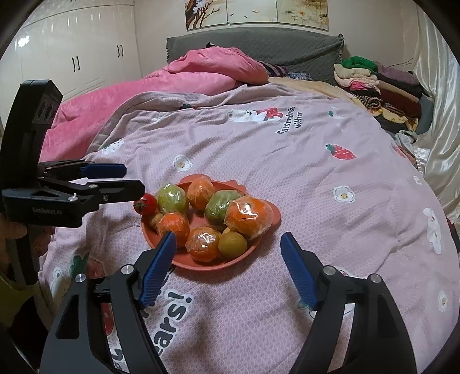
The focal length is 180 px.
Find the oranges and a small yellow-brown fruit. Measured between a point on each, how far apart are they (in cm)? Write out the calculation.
Oranges: pixel (249, 216), depth ≈ 15.6 cm
Small yellow-brown fruit: pixel (232, 244), depth ≈ 15.5 cm
Gap in the image plane ≈ 3.0 cm
Depth gap = 15.6 − 15.5 = 0.1 cm
Distance = √(gap in the image plane² + depth gap²) = √(3.0² + 0.1²) = 3.0 cm
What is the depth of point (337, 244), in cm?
16.5
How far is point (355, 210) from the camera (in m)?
0.191
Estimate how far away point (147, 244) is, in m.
0.193
